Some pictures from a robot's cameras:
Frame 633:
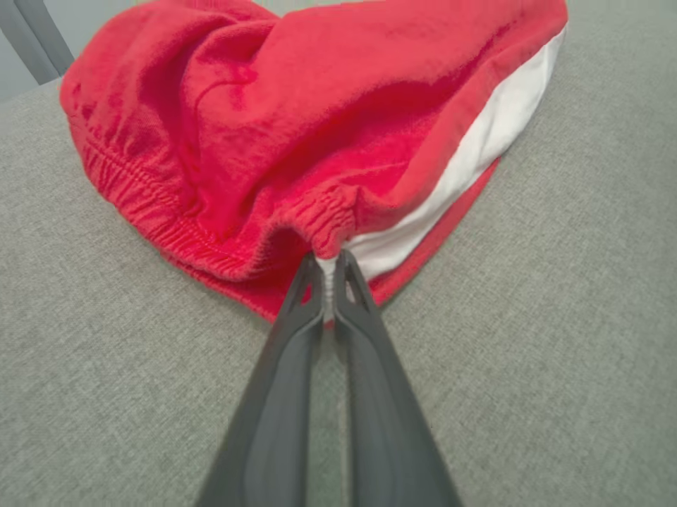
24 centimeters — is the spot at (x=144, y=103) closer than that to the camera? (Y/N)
Y

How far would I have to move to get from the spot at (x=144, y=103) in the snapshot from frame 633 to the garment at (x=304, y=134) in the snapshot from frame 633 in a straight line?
6 centimeters

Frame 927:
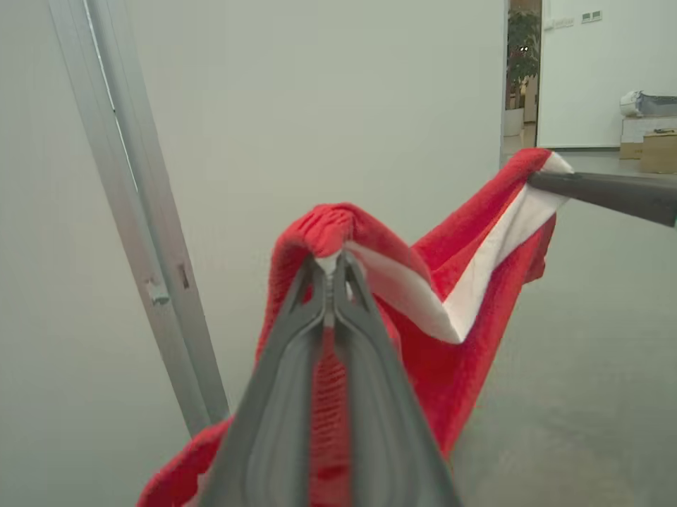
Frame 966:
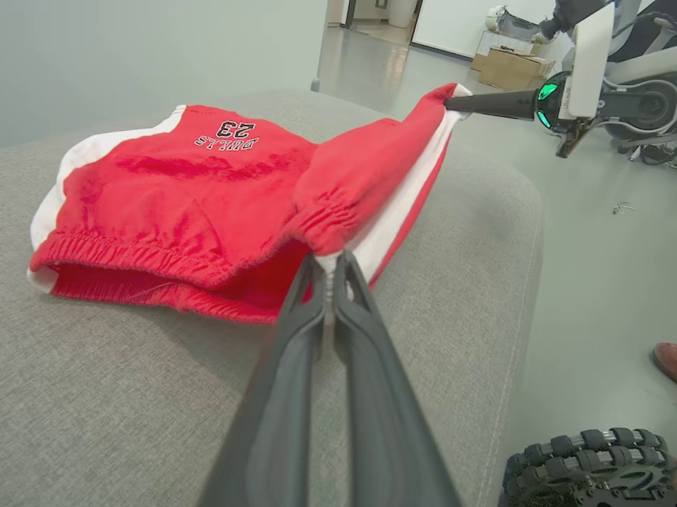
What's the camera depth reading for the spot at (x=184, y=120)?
36 centimeters

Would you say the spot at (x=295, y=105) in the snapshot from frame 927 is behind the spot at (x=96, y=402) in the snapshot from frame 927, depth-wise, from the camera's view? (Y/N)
Y

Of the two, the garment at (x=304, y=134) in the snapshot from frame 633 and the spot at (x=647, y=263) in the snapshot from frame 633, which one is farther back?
the spot at (x=647, y=263) in the snapshot from frame 633

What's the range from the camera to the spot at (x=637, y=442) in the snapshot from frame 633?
12 centimeters

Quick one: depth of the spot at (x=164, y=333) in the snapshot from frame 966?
18 centimeters

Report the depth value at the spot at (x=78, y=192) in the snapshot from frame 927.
34 centimeters

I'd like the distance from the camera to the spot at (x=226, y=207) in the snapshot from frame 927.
48 centimeters

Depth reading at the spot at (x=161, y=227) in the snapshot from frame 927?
42 centimeters

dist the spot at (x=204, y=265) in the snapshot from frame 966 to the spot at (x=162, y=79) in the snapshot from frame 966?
73 centimeters

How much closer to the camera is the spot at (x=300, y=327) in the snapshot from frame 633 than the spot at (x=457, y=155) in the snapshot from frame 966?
41 centimeters

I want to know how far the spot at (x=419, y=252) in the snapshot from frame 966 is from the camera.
29 centimeters

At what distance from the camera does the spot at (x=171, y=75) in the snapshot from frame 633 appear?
13 centimeters

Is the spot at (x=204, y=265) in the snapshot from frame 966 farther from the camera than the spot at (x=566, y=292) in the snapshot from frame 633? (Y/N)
Y

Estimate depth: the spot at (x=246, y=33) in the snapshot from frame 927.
45 centimeters

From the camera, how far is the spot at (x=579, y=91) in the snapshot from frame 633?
23 centimeters

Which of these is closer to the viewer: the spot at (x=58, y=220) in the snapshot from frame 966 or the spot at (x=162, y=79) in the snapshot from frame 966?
the spot at (x=58, y=220) in the snapshot from frame 966

